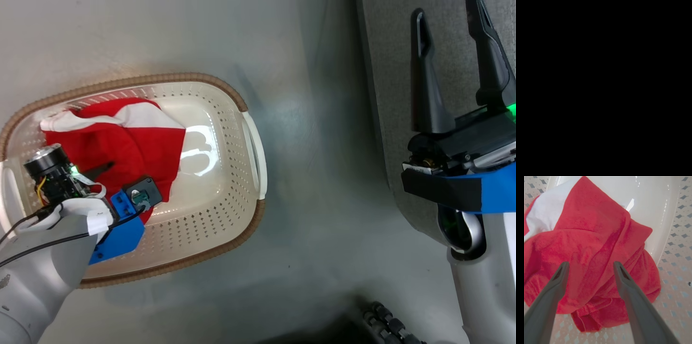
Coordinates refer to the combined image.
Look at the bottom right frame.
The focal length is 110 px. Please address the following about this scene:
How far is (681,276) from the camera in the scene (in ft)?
0.429

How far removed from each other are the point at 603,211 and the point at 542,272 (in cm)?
11.6

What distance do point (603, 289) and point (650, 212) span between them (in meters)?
0.130

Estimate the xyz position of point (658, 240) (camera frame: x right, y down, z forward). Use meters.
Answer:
(0.073, -0.029, 0.173)

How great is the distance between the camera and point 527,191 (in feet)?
0.431

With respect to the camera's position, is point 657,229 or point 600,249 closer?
point 600,249

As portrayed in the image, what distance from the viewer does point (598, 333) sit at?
0.153 metres

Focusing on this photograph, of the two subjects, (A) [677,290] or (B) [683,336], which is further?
(A) [677,290]

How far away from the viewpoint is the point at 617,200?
175 millimetres

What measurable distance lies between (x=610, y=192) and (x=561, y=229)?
96 mm

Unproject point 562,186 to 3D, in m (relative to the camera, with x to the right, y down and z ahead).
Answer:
(-0.066, -0.110, 0.158)

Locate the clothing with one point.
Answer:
(590,234)

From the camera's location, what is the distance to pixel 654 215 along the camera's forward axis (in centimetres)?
17.2

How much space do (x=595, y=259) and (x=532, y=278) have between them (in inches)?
3.25

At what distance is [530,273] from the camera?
0.133 m

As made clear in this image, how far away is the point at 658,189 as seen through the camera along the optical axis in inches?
6.45

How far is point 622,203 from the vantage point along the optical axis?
0.176 meters

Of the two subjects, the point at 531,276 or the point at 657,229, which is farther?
the point at 657,229
